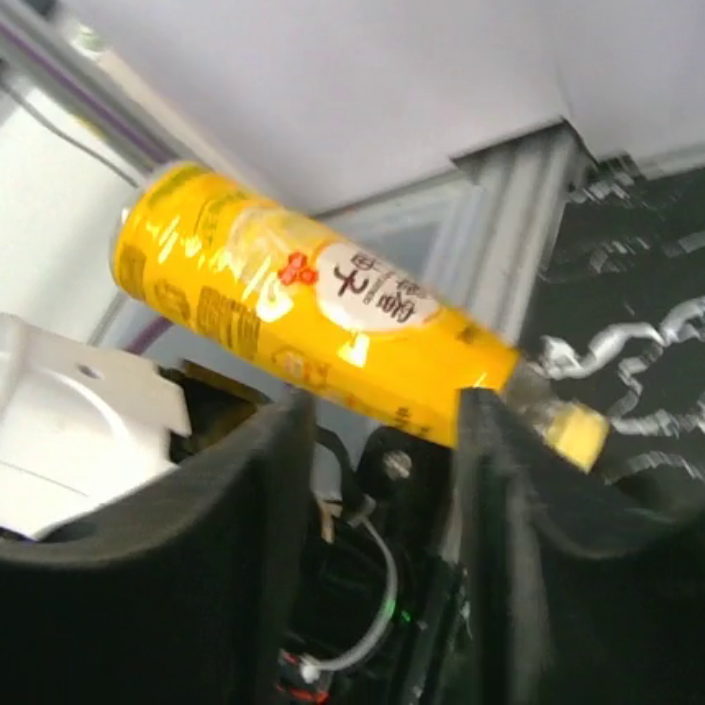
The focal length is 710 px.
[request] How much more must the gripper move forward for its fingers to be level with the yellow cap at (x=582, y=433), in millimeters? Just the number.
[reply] 82
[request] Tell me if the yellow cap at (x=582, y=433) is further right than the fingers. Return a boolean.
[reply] True
